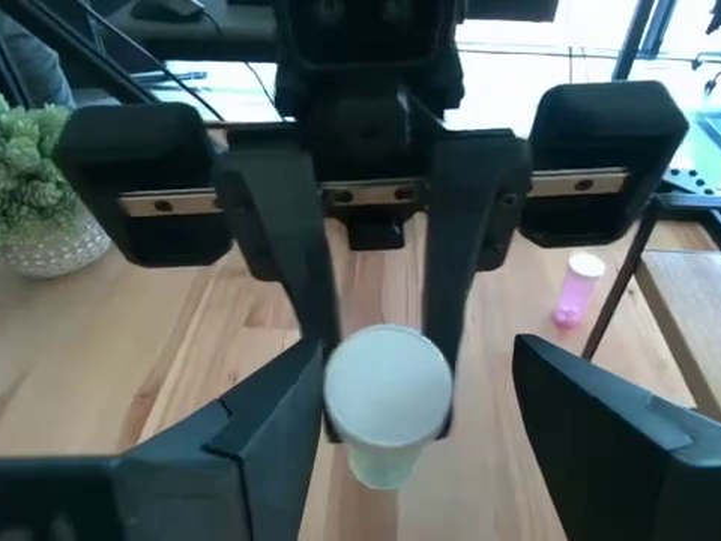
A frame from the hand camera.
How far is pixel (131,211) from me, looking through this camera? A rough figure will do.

The depth is 160 mm.

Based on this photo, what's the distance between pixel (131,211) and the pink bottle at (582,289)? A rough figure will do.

They're about 325 mm apart.

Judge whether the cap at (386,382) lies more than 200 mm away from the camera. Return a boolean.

False

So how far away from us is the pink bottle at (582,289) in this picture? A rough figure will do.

The pink bottle at (582,289) sits about 369 mm away.

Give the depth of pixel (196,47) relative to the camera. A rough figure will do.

Somewhere near 792 mm.

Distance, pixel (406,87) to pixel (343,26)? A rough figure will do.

I'd say 26 mm.

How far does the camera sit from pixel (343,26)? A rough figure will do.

144 mm from the camera.

